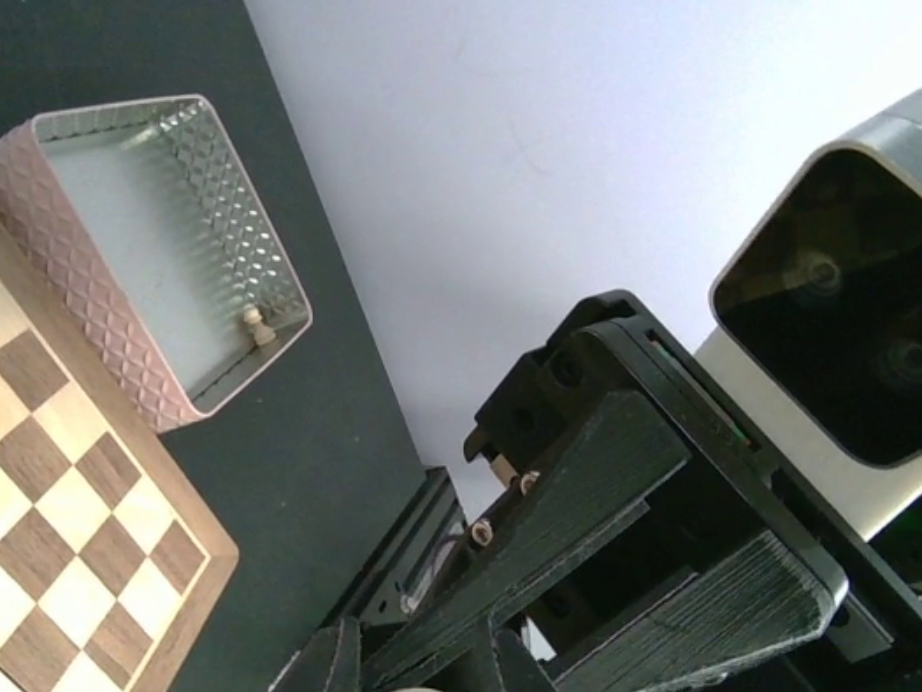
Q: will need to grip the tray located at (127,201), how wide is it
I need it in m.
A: 0.185
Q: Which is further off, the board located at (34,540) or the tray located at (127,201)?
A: tray
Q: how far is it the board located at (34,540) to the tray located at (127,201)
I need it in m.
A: 0.238
